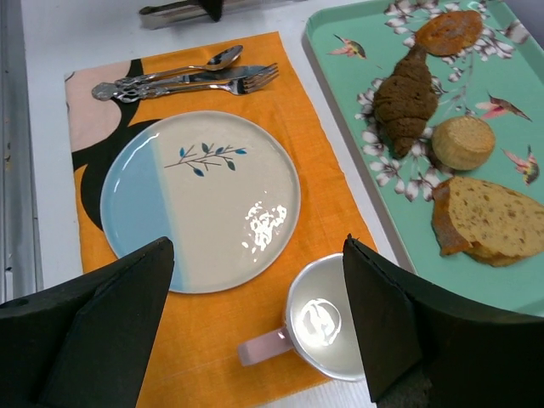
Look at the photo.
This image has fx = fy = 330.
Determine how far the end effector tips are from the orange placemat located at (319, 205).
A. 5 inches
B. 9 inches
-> B
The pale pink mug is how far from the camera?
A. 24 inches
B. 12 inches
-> B
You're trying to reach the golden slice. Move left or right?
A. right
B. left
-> A
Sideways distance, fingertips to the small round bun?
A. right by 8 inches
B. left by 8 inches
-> A
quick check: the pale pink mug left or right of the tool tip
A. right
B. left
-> A
